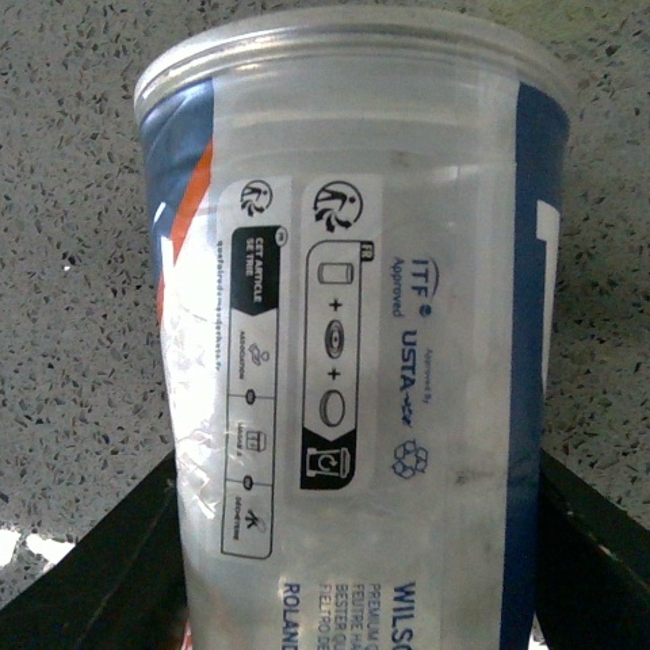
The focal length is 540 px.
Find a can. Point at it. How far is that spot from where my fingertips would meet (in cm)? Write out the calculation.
Where the fingertips would meet: pixel (344, 452), depth ≈ 10.0 cm
Can: pixel (354, 161), depth ≈ 6.6 cm
Forward = object depth - fingertip depth = 6.6 - 10.0 = -3.4 cm
Right of the fingertips ≈ -0.2 cm
Down from the fingertips ≈ -4.3 cm
Straight-line distance = √(forward² + right² + down²) = √((-3.4)² + (-0.2)² + (-4.3)²) = 5.5 cm
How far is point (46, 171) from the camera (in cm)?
15.3
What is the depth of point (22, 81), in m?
0.154
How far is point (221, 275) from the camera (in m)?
0.069
